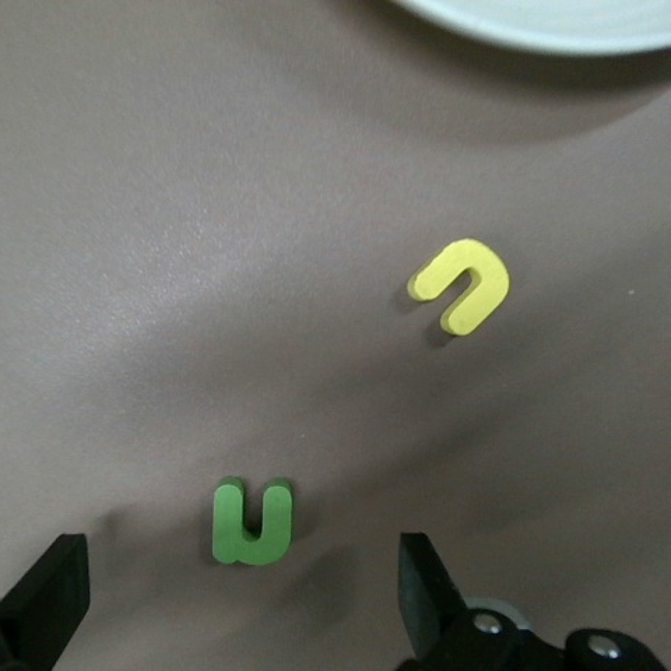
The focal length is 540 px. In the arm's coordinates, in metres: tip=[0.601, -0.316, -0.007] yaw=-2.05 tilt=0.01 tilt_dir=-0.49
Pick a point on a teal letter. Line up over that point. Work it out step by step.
Teal letter: at (235, 544)
Where the gripper would land: (244, 546)
Error right in the picture ≈ -0.002 m
Error up in the picture ≈ 0.004 m
Picture right, in the arm's axes = (cos(yaw), sin(yaw)) = (cos(-2.05), sin(-2.05)) = (-0.461, -0.887)
Picture up, in the arm's axes = (-sin(yaw), cos(yaw)) = (0.887, -0.461)
Move = error right × picture right + error up × picture up = -0.002 × (-0.461, -0.887) + 0.004 × (0.887, -0.461) = (0.004, 0.000) m
Goal = tip + move = (0.601, -0.316) + (0.004, 0.000) = (0.605, -0.316) m
Distance to move = √(0.004² + 0.000²) = 0.004 m
Lined up before the move (within 0.02 m)? 0.004 < 0.02, so yes
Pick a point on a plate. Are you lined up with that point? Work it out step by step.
Plate: at (545, 27)
Where the gripper would land: (244, 546)
Error right in the picture ≈ 0.085 m
Error up in the picture ≈ 0.146 m
Picture right, in the arm's axes = (cos(yaw), sin(yaw)) = (cos(-2.05), sin(-2.05)) = (-0.461, -0.887)
Picture up, in the arm's axes = (-sin(yaw), cos(yaw)) = (0.887, -0.461)
Move = error right × picture right + error up × picture up = 0.085 × (-0.461, -0.887) + 0.146 × (0.887, -0.461) = (0.090, -0.143) m
Goal = tip + move = (0.601, -0.316) + (0.090, -0.143) = (0.691, -0.459) m
Distance to move = √(0.090² + (-0.143)²) = 0.169 m
Lined up (within 0.02 m)? 0.169 ≥ 0.02, so no
